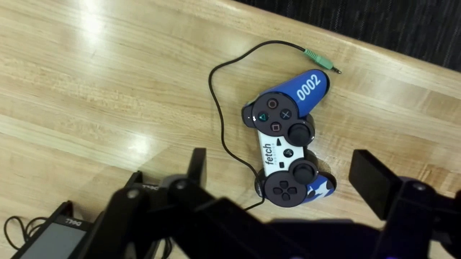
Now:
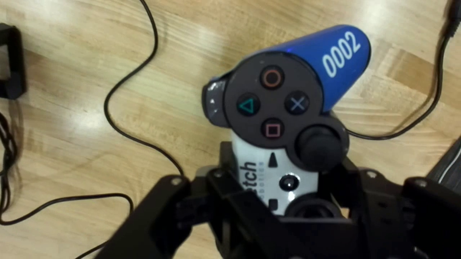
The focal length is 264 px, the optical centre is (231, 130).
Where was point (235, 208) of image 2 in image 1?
on the gripper
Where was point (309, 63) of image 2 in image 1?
moved
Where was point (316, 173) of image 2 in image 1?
moved
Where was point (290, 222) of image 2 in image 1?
on the gripper
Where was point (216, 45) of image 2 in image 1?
hidden
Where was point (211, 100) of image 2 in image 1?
moved
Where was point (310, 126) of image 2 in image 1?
moved
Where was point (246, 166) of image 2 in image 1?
moved
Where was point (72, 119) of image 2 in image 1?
hidden
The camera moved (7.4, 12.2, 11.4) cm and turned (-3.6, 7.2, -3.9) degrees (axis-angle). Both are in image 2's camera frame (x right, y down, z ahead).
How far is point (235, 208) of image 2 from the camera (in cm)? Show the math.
Match in image 1: it moves with the camera, so can't triangulate
Depth by eye ≈ 9.1 cm
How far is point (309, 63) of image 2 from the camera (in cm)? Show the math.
Match in image 1: it moved, so can't triangulate
Depth by eye ≈ 12.4 cm
